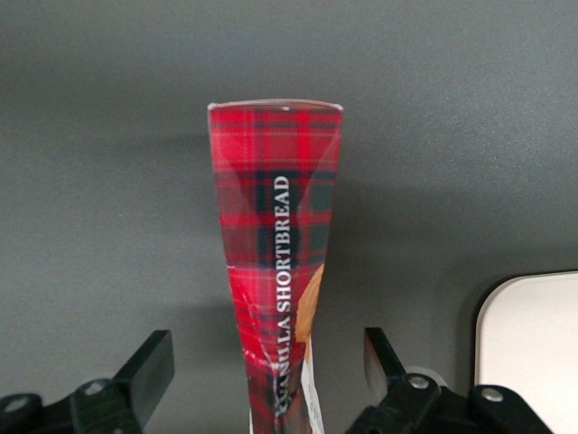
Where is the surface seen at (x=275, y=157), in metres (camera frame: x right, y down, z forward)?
(-0.004, -0.017, 0.095)

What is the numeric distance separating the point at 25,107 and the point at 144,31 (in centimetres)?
7.6

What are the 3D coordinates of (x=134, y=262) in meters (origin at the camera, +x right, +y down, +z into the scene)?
(-0.093, 0.024, 0.207)

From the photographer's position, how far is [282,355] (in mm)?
107

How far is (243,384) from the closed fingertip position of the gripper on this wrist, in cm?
8.4

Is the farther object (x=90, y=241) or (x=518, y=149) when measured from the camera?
(x=518, y=149)

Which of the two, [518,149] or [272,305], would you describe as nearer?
[272,305]

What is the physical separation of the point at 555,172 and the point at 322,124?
22.0cm

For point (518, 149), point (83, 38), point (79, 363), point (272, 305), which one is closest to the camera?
point (272, 305)

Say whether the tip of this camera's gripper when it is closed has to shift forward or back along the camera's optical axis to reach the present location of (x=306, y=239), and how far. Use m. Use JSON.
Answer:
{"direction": "back", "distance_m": 0.060}

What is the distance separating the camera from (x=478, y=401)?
95 mm

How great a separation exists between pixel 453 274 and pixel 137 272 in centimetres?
20.3

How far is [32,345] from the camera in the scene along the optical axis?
0.205 m

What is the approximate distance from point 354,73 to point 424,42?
4.9 centimetres

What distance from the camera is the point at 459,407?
101 millimetres

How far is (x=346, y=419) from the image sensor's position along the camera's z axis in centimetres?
23.9

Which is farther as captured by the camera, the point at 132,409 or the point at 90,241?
the point at 90,241

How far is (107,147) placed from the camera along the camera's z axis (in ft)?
0.646

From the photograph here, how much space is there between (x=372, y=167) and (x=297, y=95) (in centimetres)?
6.4

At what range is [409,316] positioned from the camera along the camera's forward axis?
9.27 inches

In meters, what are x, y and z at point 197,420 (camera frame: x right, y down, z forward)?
(-0.061, 0.128, 0.225)

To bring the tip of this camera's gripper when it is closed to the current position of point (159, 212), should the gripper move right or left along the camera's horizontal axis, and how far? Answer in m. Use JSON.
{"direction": "left", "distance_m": 0.065}

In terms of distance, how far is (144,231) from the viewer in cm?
20.5

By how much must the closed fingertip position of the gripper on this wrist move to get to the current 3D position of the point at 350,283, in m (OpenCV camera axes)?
(0.051, -0.012, 0.063)

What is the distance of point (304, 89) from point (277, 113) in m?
0.125

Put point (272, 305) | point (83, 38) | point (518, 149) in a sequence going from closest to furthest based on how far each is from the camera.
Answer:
point (272, 305), point (83, 38), point (518, 149)

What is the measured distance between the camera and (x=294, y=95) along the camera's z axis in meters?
0.207
